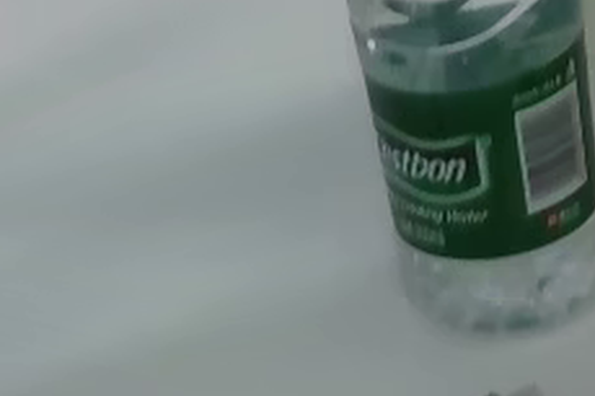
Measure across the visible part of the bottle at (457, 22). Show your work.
True span: about 5.6 cm
Edges: (355, 33), (579, 9)
Span in pixels = sqrt((579 - 355)^2 + (33 - 9)^2) = 225 px
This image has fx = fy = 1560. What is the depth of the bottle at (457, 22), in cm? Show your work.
Distance from the camera = focal length * true span / span in pixels = 1560 * 5.6 / 225 = 38.8 cm
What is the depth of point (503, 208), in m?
0.42
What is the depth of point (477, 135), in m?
0.41
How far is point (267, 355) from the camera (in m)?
0.47
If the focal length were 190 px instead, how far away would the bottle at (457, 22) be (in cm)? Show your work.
Distance from the camera = focal length * true span / span in pixels = 190 * 5.6 / 225 = 4.7 cm
